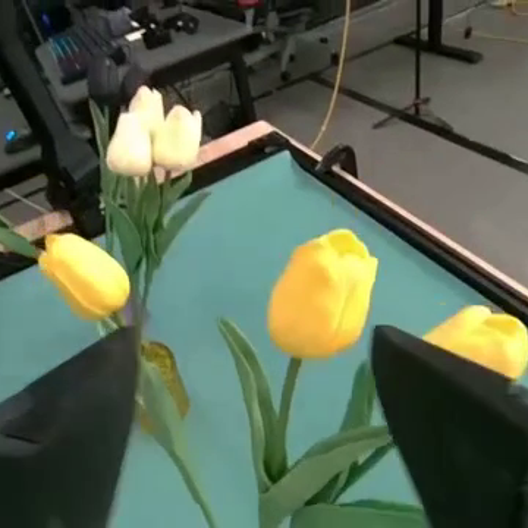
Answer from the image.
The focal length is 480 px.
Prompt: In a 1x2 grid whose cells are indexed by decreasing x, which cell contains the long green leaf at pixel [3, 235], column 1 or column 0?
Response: Column 1.

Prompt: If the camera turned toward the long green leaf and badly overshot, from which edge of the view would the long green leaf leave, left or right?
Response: Right.

